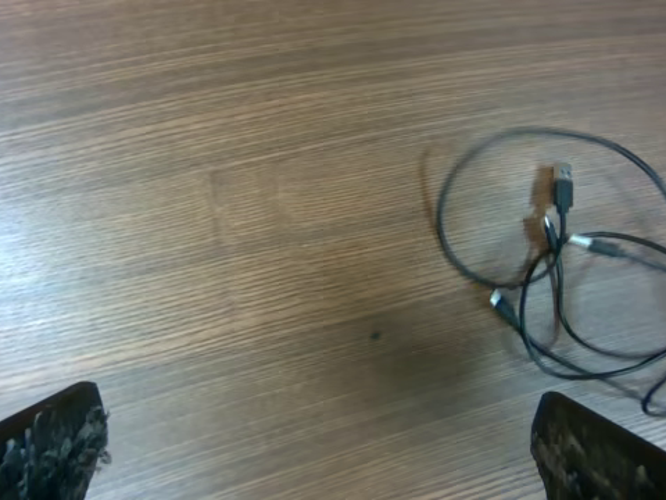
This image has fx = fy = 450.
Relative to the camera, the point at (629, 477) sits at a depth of 68 millimetres.
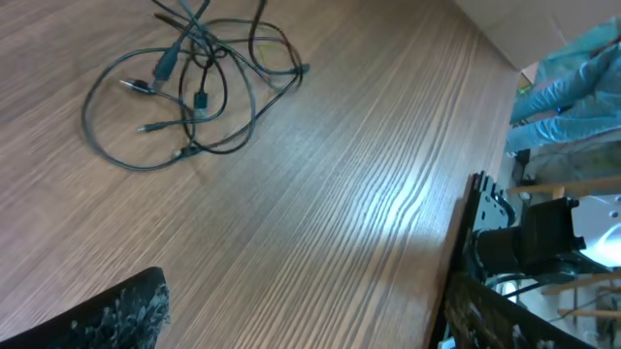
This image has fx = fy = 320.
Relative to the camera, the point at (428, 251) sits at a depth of 449 millimetres.
